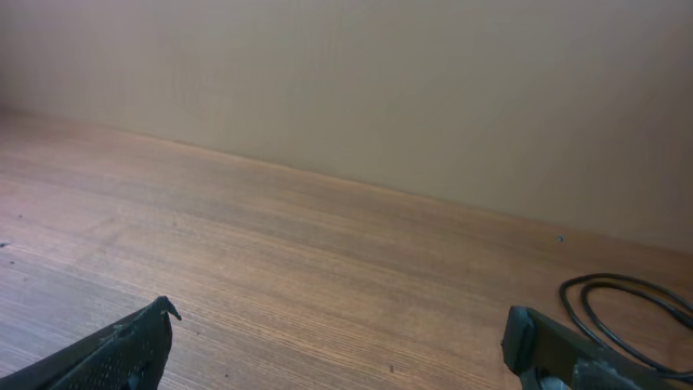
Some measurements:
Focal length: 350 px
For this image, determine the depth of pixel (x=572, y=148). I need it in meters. 0.536
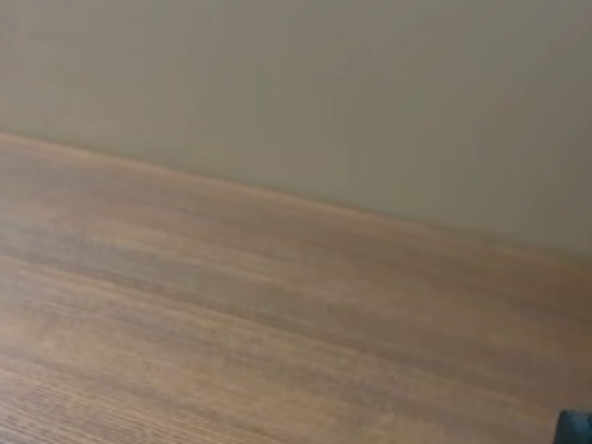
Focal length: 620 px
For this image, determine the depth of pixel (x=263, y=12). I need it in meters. 0.589
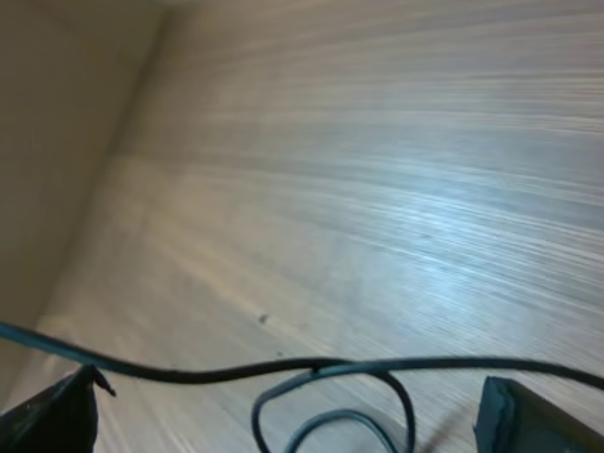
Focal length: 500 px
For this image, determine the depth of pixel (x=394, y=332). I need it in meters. 0.348
